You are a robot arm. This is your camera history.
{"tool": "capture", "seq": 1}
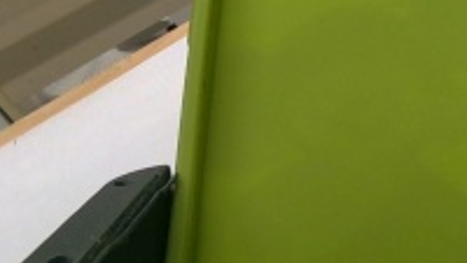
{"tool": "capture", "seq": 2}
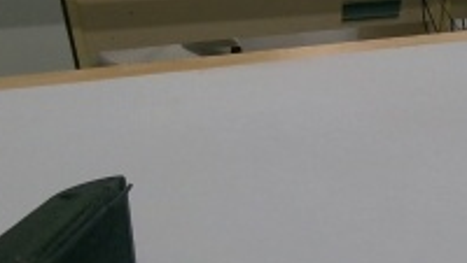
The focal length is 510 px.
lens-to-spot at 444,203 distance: 0.268 metres.
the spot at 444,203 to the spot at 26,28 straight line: 1.338 metres.
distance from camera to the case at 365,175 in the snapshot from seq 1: 0.090 metres.
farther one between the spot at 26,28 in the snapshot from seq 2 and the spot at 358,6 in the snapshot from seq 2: The spot at 358,6 in the snapshot from seq 2.
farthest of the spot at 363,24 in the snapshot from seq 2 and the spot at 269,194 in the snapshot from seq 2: The spot at 363,24 in the snapshot from seq 2.
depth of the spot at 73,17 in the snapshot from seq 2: 1.448 metres.
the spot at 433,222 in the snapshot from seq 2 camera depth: 0.255 metres.
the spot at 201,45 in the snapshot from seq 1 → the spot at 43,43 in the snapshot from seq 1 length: 1.421 metres.
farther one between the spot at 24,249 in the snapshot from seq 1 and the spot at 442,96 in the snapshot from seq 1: The spot at 24,249 in the snapshot from seq 1.
